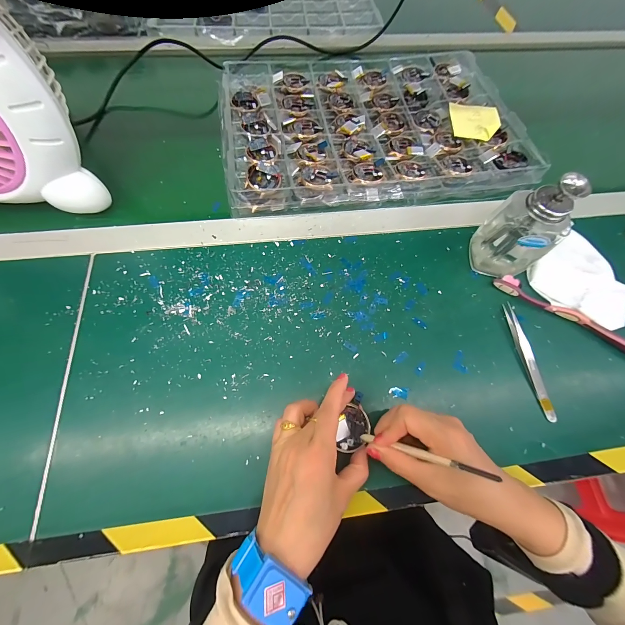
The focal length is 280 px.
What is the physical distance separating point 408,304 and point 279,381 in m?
0.173

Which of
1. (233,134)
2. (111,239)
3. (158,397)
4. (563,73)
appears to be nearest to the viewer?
(158,397)

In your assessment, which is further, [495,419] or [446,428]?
[495,419]

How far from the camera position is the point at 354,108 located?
450 mm

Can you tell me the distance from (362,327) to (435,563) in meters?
0.280

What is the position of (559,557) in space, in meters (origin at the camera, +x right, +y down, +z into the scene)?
(0.183, 0.182, 0.208)

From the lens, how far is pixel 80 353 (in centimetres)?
29.1

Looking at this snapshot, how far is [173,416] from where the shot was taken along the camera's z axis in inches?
10.74

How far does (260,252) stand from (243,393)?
17.1 centimetres

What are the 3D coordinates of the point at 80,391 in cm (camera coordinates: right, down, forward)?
(-22.7, 7.8, 27.4)

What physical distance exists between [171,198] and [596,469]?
743mm

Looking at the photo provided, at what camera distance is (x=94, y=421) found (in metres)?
0.266

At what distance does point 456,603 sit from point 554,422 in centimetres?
22.1

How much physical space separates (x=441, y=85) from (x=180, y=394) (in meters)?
0.610

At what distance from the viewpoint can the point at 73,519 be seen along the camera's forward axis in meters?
0.236

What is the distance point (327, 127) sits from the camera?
1.372ft

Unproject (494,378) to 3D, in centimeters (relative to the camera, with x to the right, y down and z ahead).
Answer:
(19.4, 7.0, 30.0)

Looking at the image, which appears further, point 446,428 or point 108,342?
point 108,342

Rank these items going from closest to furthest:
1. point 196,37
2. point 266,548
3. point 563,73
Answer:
point 266,548
point 196,37
point 563,73

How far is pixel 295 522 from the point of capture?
0.200 metres

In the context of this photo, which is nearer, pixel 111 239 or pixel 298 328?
pixel 298 328

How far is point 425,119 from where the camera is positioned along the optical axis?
17.59 inches

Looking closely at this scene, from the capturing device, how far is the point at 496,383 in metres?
0.297
